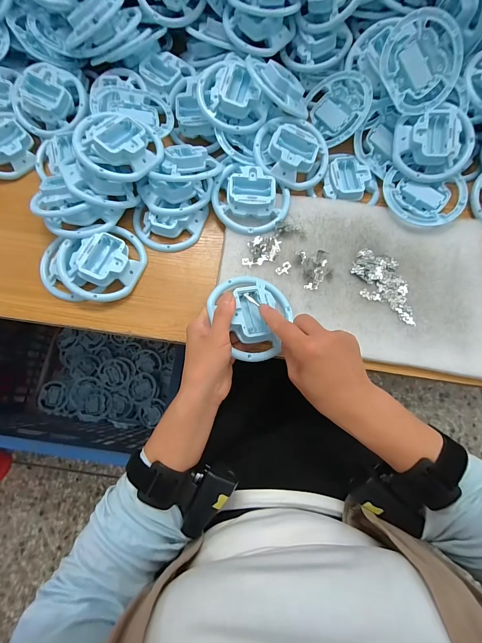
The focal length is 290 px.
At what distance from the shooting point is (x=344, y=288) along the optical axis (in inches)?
14.17

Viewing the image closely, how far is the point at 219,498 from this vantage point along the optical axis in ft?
0.907

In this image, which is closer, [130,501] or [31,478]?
[130,501]

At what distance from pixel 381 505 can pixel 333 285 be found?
0.237 metres

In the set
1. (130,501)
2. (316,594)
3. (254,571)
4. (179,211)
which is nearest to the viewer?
(316,594)

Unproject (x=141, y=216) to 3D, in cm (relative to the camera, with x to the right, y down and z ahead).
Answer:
(-13.9, -14.6, 39.9)

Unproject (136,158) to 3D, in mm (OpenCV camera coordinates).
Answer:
(-128, -201, 352)

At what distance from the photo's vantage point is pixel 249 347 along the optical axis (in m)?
0.340

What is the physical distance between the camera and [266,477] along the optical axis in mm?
334

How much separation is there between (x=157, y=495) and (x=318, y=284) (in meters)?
0.288

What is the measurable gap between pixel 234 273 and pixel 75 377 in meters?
0.826

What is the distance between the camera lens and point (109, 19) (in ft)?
1.287

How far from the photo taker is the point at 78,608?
0.727 ft

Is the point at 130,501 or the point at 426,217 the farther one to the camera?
the point at 426,217

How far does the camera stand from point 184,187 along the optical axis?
0.376 m

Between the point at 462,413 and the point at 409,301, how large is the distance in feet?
2.972

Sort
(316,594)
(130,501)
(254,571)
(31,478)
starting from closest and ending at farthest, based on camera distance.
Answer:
(316,594), (254,571), (130,501), (31,478)

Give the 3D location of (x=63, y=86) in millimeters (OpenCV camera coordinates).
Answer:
(-252, -333, 407)

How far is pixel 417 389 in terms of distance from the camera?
3.306 feet

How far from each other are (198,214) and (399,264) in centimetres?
27.4

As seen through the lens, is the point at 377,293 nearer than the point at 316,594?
No

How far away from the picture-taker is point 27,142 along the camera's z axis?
41.6 cm

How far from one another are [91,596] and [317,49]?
67.5cm
